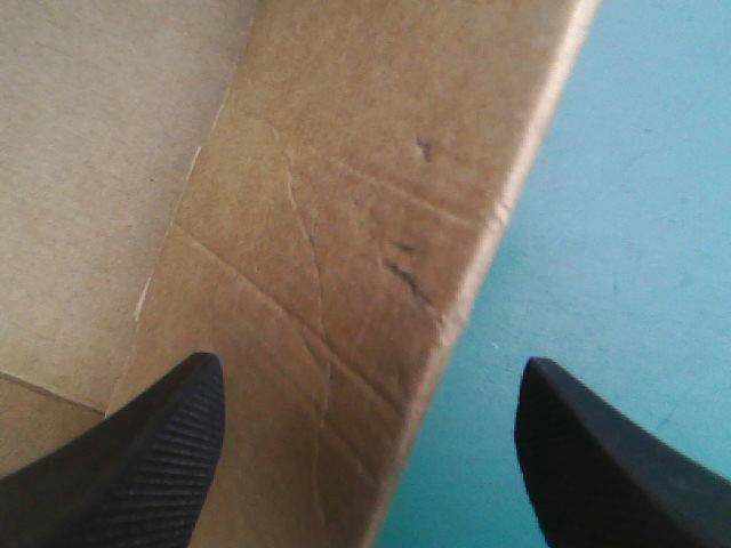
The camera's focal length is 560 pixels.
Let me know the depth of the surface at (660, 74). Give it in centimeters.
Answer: Approximately 19.4 cm.
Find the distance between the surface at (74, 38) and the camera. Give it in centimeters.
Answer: Approximately 19.7 cm.
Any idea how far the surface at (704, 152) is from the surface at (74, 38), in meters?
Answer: Approximately 0.220 m.
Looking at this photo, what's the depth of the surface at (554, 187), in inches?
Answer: Approximately 7.9 in.
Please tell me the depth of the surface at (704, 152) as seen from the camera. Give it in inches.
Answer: Approximately 7.7 in.
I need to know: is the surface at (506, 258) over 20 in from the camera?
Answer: No.
